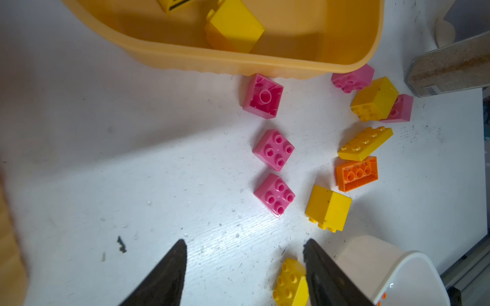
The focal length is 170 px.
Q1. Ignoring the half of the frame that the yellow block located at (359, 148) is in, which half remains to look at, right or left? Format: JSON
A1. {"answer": "left"}

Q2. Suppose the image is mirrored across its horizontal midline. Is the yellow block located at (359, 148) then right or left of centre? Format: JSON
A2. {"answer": "right"}

